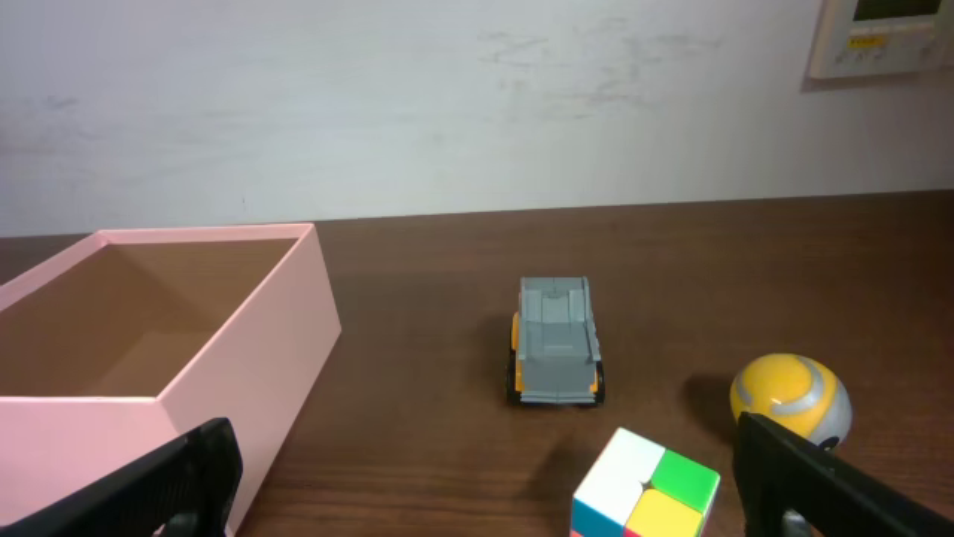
Which side should I shove the yellow ball from, right or left, so it slides out of the frame across the closer side edge? Left.
In the picture, is moving to the toy from the centre a move away from or towards the left edge? Away from.
If the photo is cropped starting at the upper edge, would the toy be removed before the yellow ball? No.
If the camera pans steadily, which direction, right or left, makes the toy drop out of view soonest? Left.
